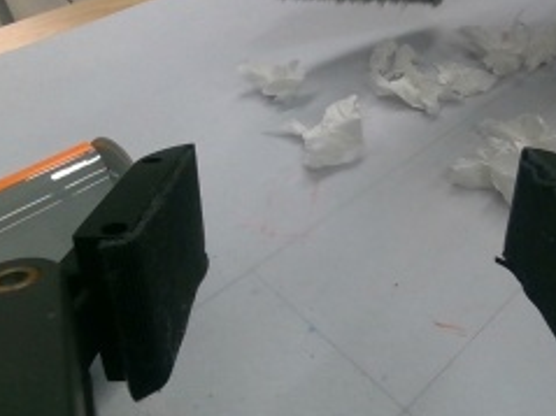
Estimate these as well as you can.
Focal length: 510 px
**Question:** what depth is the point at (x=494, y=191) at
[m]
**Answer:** 0.255 m

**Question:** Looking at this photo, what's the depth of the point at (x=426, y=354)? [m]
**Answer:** 0.193 m

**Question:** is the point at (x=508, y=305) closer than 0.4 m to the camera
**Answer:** yep

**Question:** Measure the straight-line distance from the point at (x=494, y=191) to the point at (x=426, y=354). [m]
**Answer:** 0.106 m

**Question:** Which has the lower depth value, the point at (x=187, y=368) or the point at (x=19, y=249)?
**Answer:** the point at (x=187, y=368)

